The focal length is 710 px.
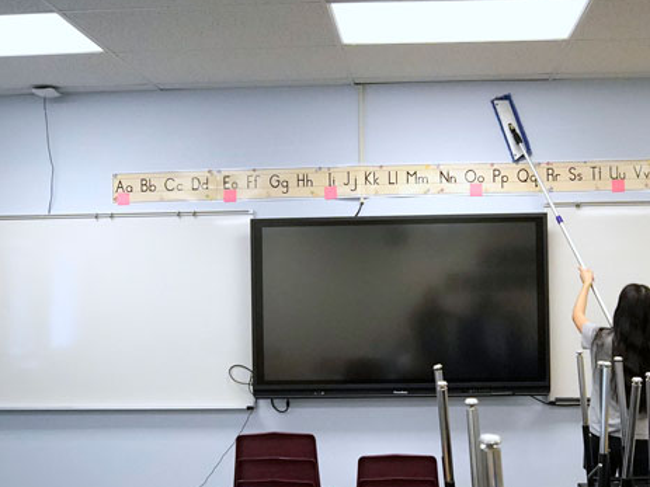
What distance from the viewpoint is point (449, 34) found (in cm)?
352

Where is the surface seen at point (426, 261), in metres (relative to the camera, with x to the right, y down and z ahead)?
(0.61, 0.11, 4.16)

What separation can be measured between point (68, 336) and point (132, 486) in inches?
39.3

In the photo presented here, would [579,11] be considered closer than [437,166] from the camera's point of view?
Yes

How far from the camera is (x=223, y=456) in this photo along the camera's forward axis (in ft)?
14.4

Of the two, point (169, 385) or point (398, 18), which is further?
point (169, 385)

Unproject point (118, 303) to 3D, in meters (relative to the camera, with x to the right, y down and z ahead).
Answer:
(-1.24, 0.37, 4.54)

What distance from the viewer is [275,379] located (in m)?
4.27

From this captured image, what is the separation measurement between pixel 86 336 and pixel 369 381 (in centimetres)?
177

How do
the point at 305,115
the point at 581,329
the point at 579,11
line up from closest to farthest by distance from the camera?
the point at 579,11 < the point at 581,329 < the point at 305,115

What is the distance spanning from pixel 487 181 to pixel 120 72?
2.19 meters

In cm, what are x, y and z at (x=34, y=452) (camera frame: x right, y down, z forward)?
(-176, 129, 459)

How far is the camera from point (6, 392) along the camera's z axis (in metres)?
4.62

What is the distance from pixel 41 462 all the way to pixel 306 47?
2994 mm

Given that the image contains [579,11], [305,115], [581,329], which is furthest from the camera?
[305,115]

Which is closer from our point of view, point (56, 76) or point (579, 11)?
point (579, 11)

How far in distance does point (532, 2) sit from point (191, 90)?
7.33 ft

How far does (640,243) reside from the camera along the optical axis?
13.4 ft

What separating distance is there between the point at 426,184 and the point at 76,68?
80.8 inches

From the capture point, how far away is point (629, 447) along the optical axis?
1730mm

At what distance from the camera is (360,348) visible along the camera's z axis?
4.19 metres

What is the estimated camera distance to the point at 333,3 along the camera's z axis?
10.2 feet

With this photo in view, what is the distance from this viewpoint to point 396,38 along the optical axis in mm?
3577
